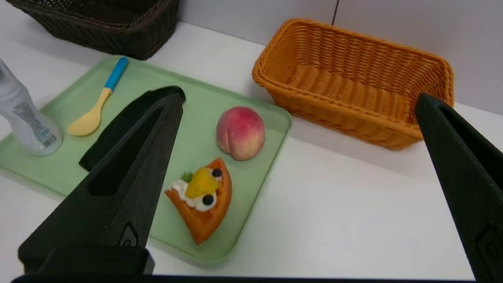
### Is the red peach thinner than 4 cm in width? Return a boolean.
False

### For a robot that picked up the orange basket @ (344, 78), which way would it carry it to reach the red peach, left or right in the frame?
Left.

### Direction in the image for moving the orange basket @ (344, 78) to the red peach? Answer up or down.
Down.

